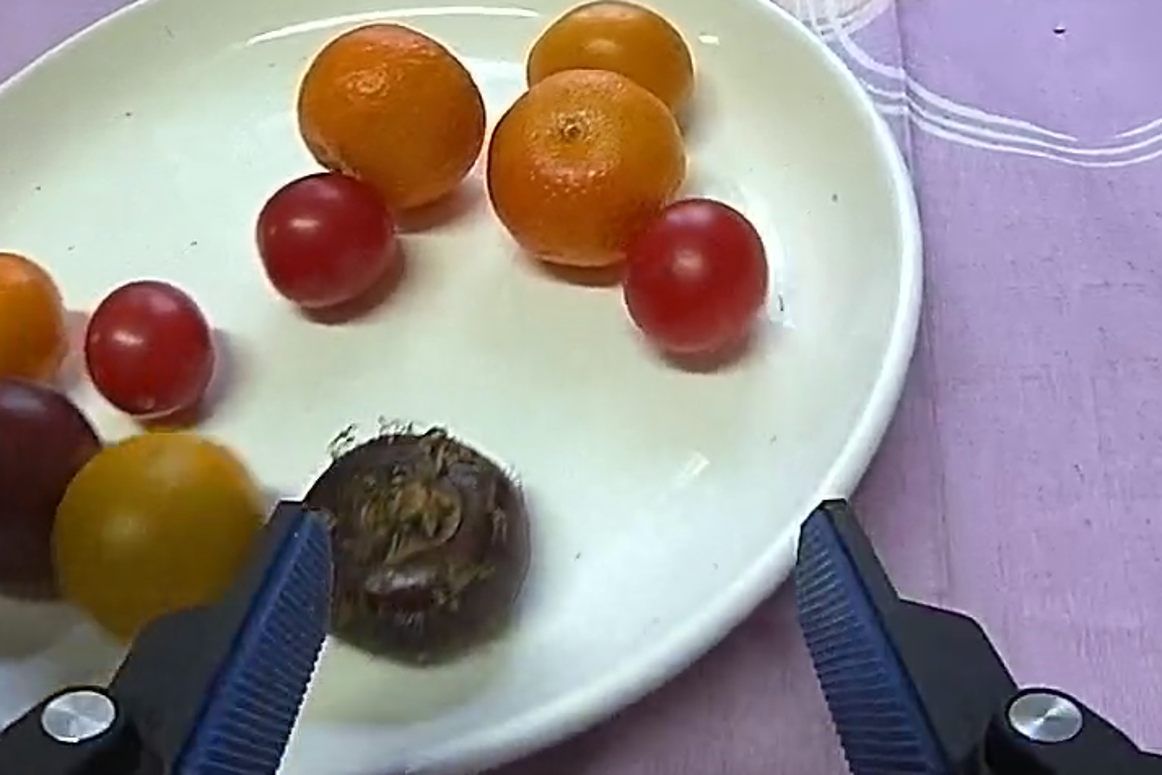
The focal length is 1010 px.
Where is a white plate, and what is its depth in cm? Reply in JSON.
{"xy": [132, 153], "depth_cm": 27.7}
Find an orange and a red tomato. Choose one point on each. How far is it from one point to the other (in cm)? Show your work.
Orange: at (583, 153), depth ≈ 20.8 cm
Red tomato: at (692, 264), depth ≈ 19.1 cm
Offset in the image plane ≈ 3.1 cm
Depth offset = 20.8 − 19.1 = 1.7 cm
Distance = √(offset in the image plane² + depth offset²) = √(3.1² + 1.7²) = 3.5 cm
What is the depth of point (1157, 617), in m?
0.152
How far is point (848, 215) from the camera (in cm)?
20.9
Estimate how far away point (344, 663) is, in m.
0.163
